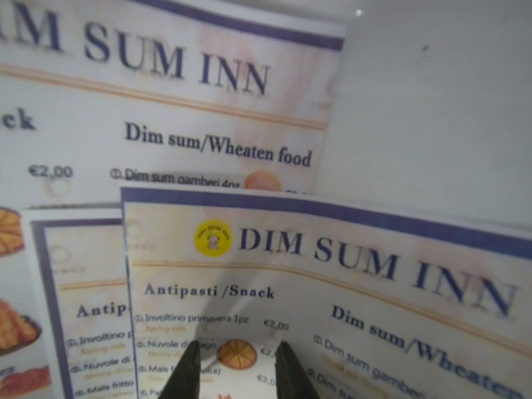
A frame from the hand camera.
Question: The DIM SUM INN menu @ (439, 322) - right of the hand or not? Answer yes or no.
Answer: Yes.

